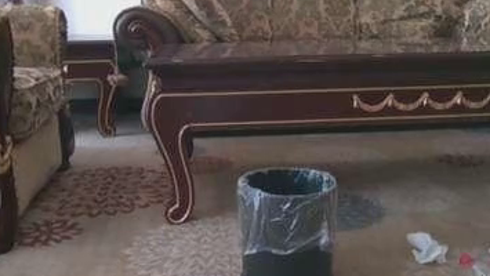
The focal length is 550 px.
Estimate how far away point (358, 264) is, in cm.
141.9
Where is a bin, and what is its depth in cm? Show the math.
Pixel: (287, 204)
Edge pixels: (242, 237), (333, 237)
Span in the image = 333 − 242 = 91 px
Actual span ≈ 19.9 cm
Depth = focal length × actual span ÷ span in the image = 550 × 19.9 ÷ 91 = 120.3 cm
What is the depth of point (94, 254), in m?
1.508
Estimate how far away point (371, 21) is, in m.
3.243
